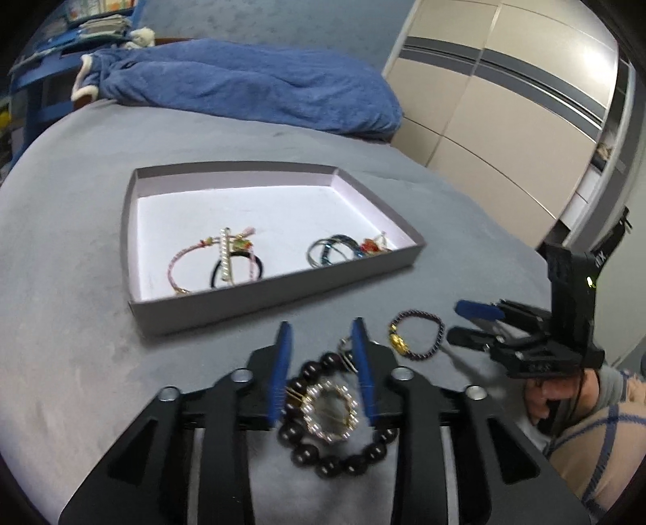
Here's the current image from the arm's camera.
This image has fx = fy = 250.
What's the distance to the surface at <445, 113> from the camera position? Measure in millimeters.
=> roughly 1251 mm
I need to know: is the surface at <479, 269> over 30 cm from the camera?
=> yes
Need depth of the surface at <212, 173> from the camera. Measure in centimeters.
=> roughly 25.8 cm
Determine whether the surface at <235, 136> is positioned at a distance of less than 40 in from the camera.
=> yes
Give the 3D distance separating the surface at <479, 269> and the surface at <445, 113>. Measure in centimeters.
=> roughly 144.0 cm
